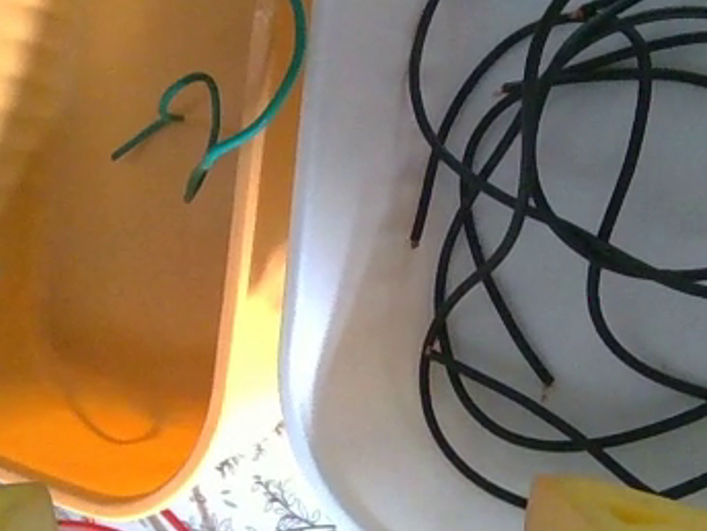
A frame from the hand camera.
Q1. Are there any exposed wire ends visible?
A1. Yes, several.

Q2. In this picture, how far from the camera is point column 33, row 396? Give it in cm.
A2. Approx. 32.3 centimetres.

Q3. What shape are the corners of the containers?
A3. Rounded.

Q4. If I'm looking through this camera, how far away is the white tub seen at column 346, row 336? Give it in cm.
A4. Approx. 22.9 centimetres.

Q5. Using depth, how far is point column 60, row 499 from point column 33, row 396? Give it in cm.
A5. Approx. 8.3 centimetres.

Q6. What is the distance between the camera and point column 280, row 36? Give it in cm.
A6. Approx. 21.7 centimetres.

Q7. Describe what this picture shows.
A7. An orange container with a green wire hanging over its edge sits beside a white container holding tangled black wires, with part of a patterned white surface below and yellowish gripper tips at the bottom edge.

